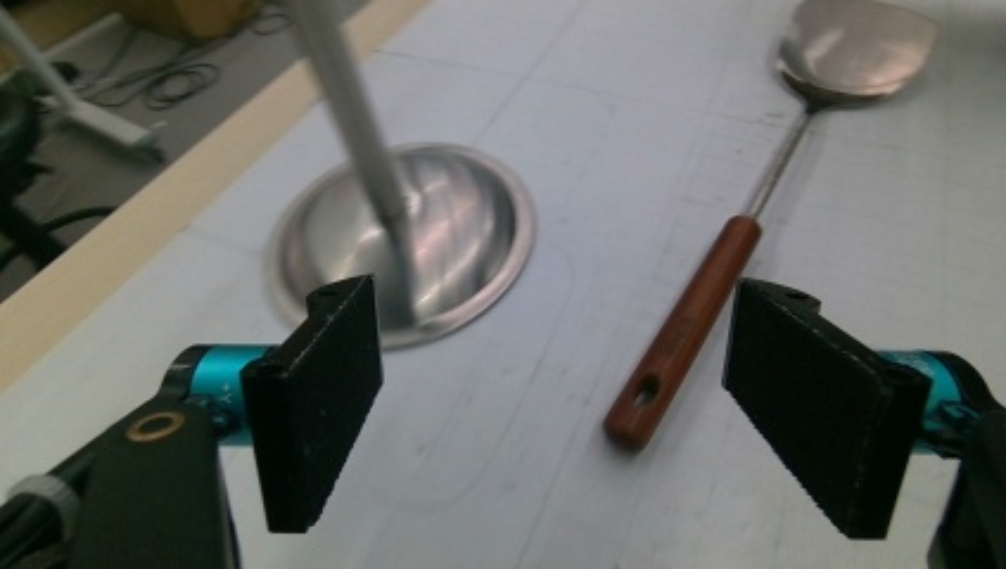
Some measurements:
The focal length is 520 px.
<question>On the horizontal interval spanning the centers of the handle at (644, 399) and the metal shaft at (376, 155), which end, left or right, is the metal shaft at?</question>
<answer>left</answer>
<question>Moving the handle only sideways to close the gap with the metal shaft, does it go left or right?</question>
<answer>left</answer>
